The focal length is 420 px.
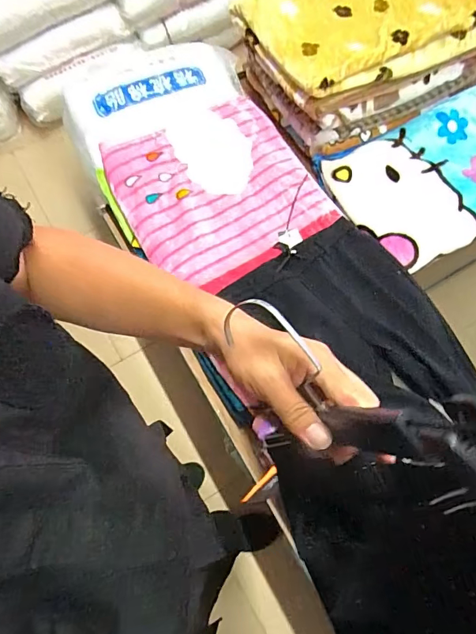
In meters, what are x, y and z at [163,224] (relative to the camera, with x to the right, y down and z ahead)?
(-0.194, -0.248, 1.160)

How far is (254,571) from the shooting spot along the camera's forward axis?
1329 millimetres

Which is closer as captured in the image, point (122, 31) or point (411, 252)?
point (411, 252)

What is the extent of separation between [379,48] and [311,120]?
0.818 ft

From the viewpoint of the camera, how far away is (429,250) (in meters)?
1.117

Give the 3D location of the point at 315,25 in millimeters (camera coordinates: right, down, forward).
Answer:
(235, -861, 1245)

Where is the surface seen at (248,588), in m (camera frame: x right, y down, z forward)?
(0.041, 0.872, 1.321)

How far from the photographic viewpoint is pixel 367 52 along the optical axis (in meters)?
1.111

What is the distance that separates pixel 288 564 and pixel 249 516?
0.190 meters

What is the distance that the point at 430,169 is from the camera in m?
1.186

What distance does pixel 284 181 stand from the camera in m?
1.149

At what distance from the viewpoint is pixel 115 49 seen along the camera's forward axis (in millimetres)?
1930

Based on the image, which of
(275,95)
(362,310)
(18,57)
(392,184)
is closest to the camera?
(362,310)

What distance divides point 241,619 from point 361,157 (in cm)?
147.1

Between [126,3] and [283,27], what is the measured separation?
1121 millimetres

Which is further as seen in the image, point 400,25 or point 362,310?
point 400,25

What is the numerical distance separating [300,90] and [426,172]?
0.424m

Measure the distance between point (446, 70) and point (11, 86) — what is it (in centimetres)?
181.8

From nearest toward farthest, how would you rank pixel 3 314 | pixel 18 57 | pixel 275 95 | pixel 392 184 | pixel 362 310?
pixel 3 314 → pixel 362 310 → pixel 392 184 → pixel 275 95 → pixel 18 57

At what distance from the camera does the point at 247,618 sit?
1299 millimetres

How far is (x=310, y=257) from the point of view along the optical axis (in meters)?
0.917

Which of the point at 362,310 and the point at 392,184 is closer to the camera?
the point at 362,310

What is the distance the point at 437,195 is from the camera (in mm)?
1151
